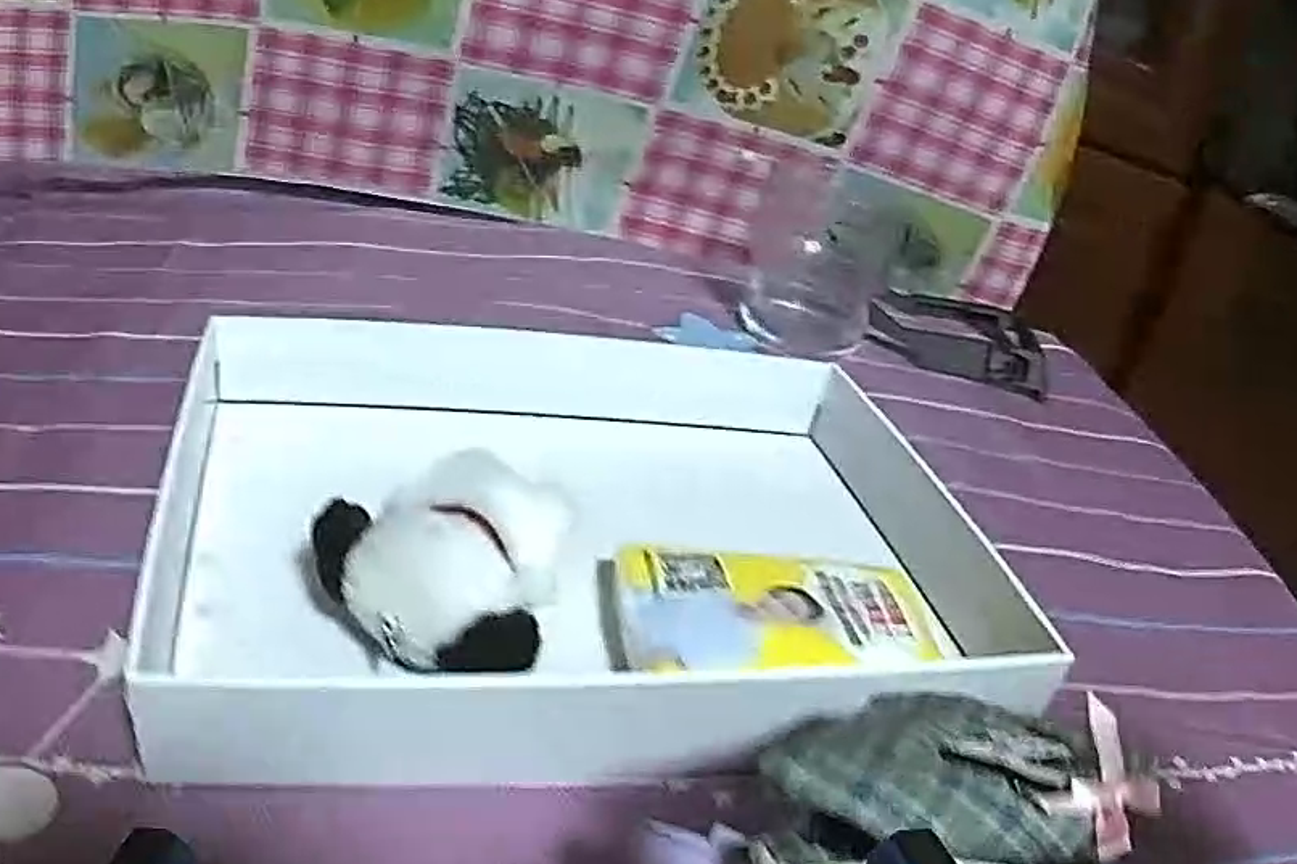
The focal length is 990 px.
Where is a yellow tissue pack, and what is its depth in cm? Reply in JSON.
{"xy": [774, 610], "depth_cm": 29.2}
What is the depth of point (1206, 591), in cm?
39.7
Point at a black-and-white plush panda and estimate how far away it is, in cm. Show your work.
Pixel: (452, 567)
Opposite edges: (312, 561), (557, 561)
Size in the image = 557 - 312 = 245 px
Physical size ≈ 7.1 cm
Distance from the camera = focal length × physical size / size in the image = 990 × 7.1 / 245 = 28.7 cm
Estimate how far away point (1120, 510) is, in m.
0.442
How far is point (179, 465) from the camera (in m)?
0.288
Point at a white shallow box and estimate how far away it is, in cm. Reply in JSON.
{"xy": [589, 736], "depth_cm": 24.4}
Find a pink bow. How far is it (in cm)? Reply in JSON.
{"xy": [1114, 797], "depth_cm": 17.3}
